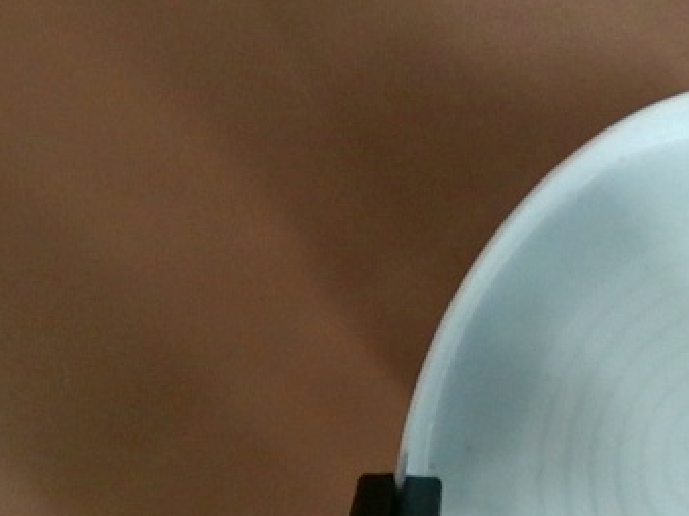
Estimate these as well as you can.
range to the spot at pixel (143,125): 14.8 in
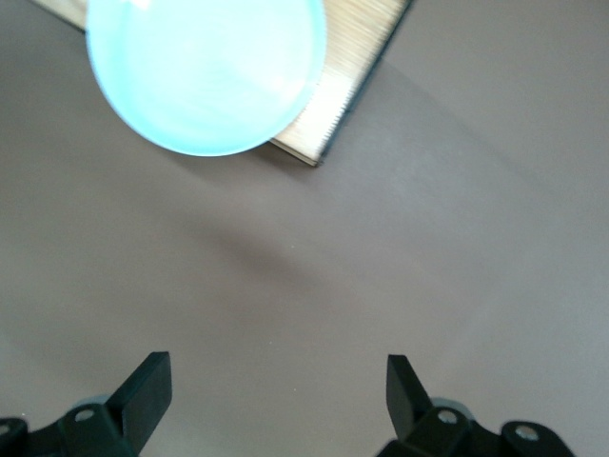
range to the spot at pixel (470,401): 20.3 in
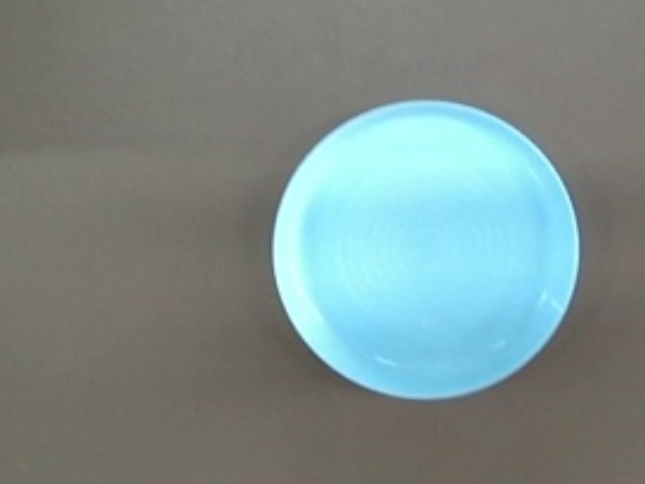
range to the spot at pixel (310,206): 22.2 in
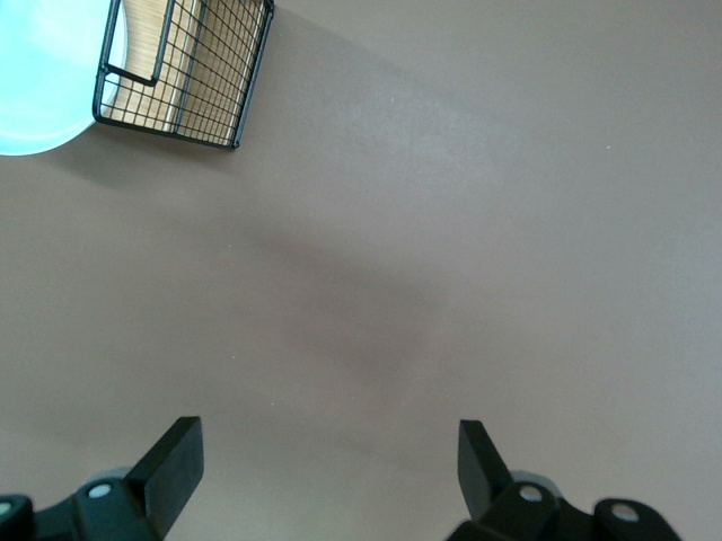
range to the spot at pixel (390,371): 21.1 in
